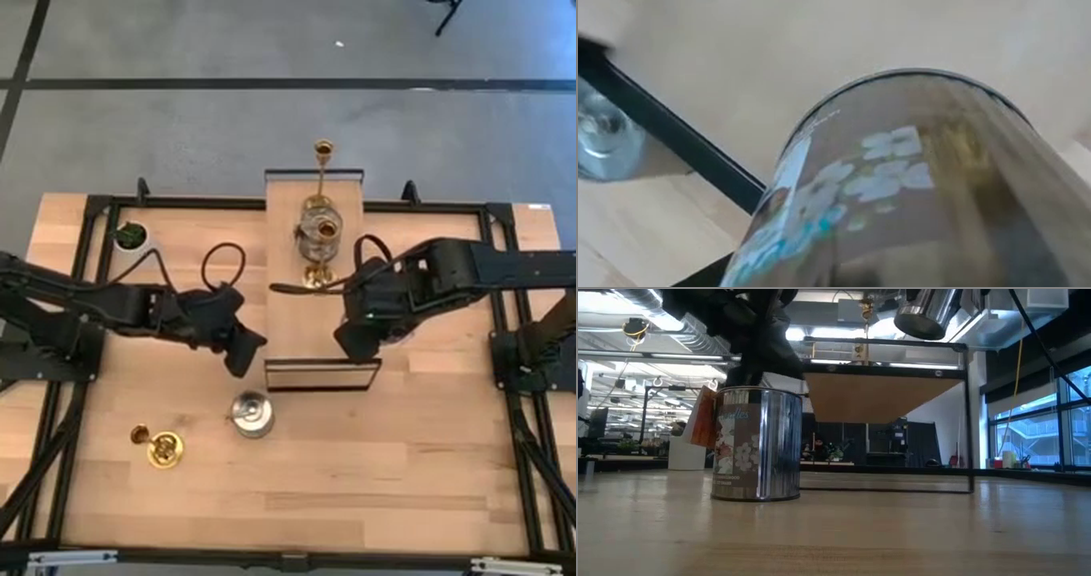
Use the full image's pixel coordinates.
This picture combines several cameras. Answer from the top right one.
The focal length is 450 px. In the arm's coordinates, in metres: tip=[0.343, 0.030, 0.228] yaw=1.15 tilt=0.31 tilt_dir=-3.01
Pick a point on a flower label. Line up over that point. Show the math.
Flower label: at (874, 192)
Spot straight below the gripper: (926, 264)
Error right in the picture ≈ -0.005 m
Error up in the picture ≈ 0.022 m
Picture right, in the arm's axes = (cos(yaw), sin(yaw)) = (cos(1.15), sin(1.15)) = (0.408, 0.913)
Picture up, in the arm's axes = (-sin(yaw), cos(yaw)) = (-0.913, 0.408)
Move = error right × picture right + error up × picture up = -0.005 × (0.408, 0.913) + 0.022 × (-0.913, 0.408) = (-0.022, 0.004) m
Goal = tip + move = (0.343, 0.030) + (-0.022, 0.004) = (0.321, 0.034) m
Length of the move = √((-0.022)² + 0.004²) = 0.022 m
Already lined up (within 0.02 m)? 0.022 ≥ 0.02, so no
